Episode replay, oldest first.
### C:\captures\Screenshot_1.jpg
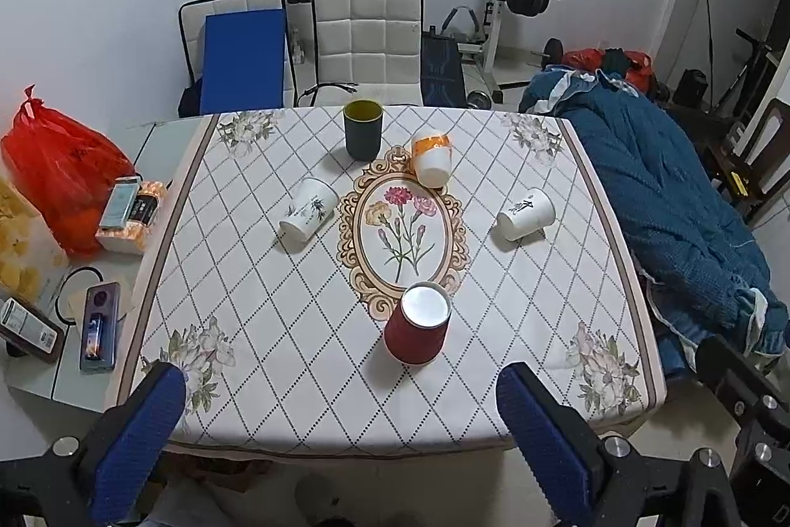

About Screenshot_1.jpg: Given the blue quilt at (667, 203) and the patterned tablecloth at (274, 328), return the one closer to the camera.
The patterned tablecloth.
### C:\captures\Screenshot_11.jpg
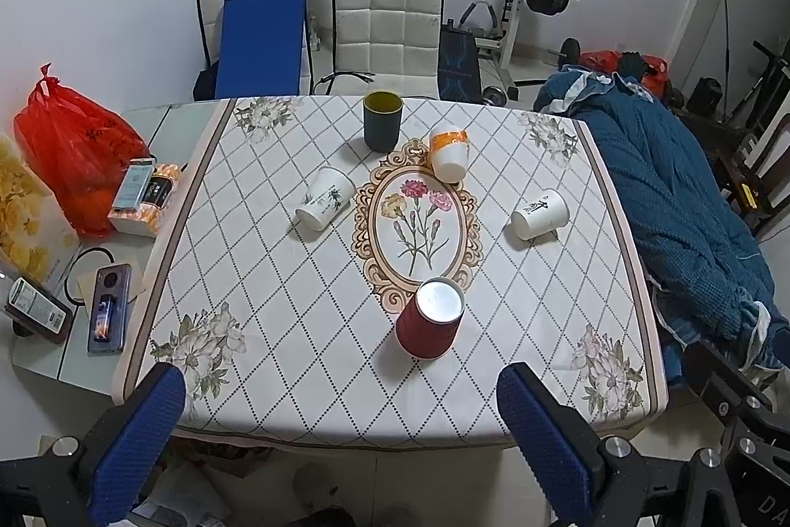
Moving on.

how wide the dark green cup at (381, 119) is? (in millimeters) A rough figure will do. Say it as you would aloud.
Seventy millimetres.
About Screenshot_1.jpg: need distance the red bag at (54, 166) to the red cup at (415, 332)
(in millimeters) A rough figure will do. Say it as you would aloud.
Six hundred seventy-five millimetres.
